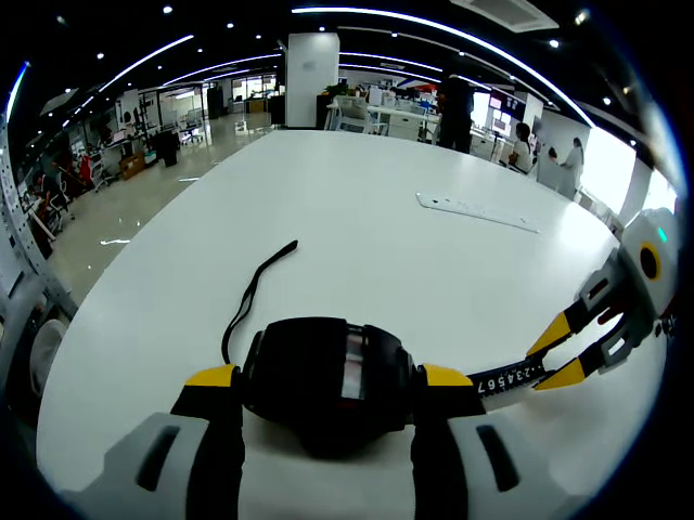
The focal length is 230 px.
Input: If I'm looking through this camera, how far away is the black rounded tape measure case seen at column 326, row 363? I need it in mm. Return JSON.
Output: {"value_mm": 77}
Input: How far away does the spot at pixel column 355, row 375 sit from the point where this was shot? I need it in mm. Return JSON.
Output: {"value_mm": 76}
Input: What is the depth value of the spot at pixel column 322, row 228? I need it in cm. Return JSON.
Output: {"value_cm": 28.0}
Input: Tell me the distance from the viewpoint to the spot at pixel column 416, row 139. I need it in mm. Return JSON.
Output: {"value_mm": 2599}
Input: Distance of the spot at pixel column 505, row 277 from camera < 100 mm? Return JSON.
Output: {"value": false}
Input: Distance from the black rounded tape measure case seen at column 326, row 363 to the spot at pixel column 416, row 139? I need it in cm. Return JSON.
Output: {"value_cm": 322.8}
